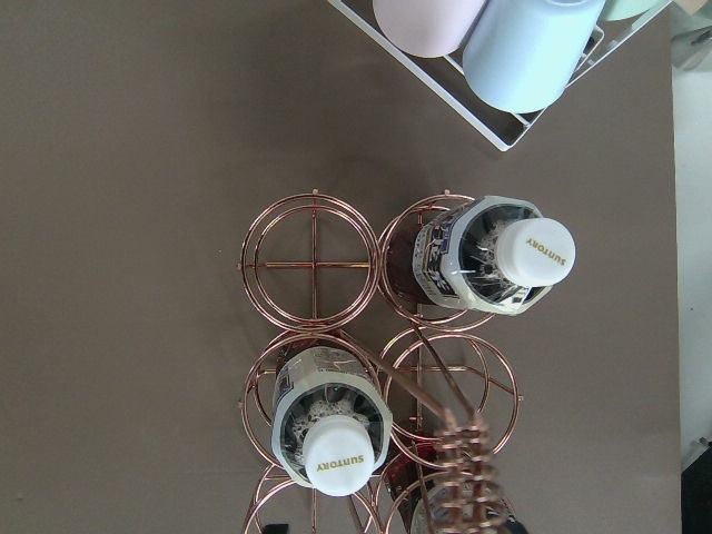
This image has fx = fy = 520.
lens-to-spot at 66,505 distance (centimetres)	42.2
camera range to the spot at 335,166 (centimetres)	43.8
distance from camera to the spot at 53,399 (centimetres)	42.2
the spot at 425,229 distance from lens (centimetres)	33.7
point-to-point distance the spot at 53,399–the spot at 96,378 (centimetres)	3.8
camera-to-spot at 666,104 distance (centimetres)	45.4
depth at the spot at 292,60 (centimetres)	43.6
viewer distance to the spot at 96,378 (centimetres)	42.4
